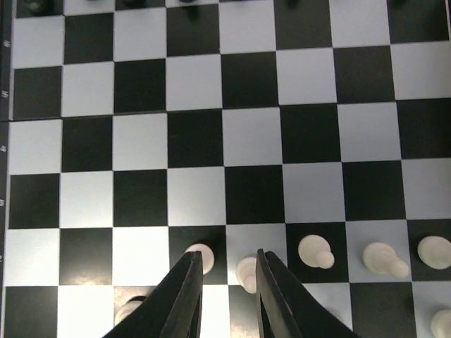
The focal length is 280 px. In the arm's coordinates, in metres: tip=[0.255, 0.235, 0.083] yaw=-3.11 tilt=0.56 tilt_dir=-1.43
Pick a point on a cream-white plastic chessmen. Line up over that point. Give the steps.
Cream-white plastic chessmen: at (313, 249)
Where the gripper would land: (235, 245)
Gap right in the picture ≈ 0.039 m
Gap up in the picture ≈ 0.001 m
Picture right, in the arm's axes = (cos(yaw), sin(yaw)) = (cos(-3.11), sin(-3.11)) = (-1.000, -0.032)
Picture up, in the arm's axes = (-sin(yaw), cos(yaw)) = (0.032, -1.000)
Move = gap right × picture right + gap up × picture up = 0.039 × (-1.000, -0.032) + 0.001 × (0.032, -1.000) = (-0.039, -0.002) m
Goal = tip + move = (0.255, 0.235) + (-0.039, -0.002) = (0.216, 0.233) m
Length of the move = √((-0.039)² + (-0.002)²) = 0.039 m
Already lined up (within 0.02 m)? 0.039 ≥ 0.02, so no
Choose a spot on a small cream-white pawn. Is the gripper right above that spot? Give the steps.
Small cream-white pawn: at (244, 272)
Where the gripper would land: (235, 245)
Gap right in the picture ≈ 0.006 m
Gap up in the picture ≈ -0.013 m
Picture right, in the arm's axes = (cos(yaw), sin(yaw)) = (cos(-3.11), sin(-3.11)) = (-1.000, -0.032)
Picture up, in the arm's axes = (-sin(yaw), cos(yaw)) = (0.032, -1.000)
Move = gap right × picture right + gap up × picture up = 0.006 × (-1.000, -0.032) + (-0.013) × (0.032, -1.000) = (-0.006, 0.013) m
Goal = tip + move = (0.255, 0.235) + (-0.006, 0.013) = (0.249, 0.248) m
Length of the move = √((-0.006)² + 0.013²) = 0.014 m
Lined up (within 0.02 m)? 0.014 < 0.02, so yes
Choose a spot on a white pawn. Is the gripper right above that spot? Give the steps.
White pawn: at (434, 248)
Where the gripper would land: (235, 245)
Gap right in the picture ≈ 0.099 m
Gap up in the picture ≈ 0.001 m
Picture right, in the arm's axes = (cos(yaw), sin(yaw)) = (cos(-3.11), sin(-3.11)) = (-1.000, -0.032)
Picture up, in the arm's axes = (-sin(yaw), cos(yaw)) = (0.032, -1.000)
Move = gap right × picture right + gap up × picture up = 0.099 × (-1.000, -0.032) + 0.001 × (0.032, -1.000) = (-0.099, -0.004) m
Goal = tip + move = (0.255, 0.235) + (-0.099, -0.004) = (0.156, 0.231) m
Length of the move = √((-0.099)² + (-0.004)²) = 0.099 m
Lined up (within 0.02 m)? 0.099 ≥ 0.02, so no
